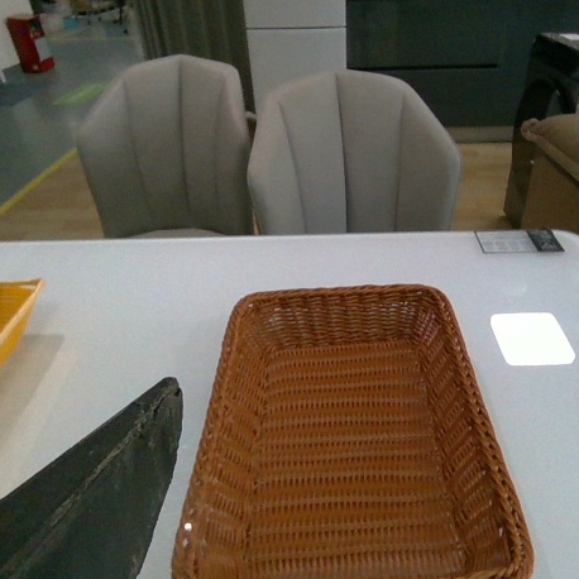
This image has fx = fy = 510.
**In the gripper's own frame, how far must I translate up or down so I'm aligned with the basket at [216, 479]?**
down by 262 mm

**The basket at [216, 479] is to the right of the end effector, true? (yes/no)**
no

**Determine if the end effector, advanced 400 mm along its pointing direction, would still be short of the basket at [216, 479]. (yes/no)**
no

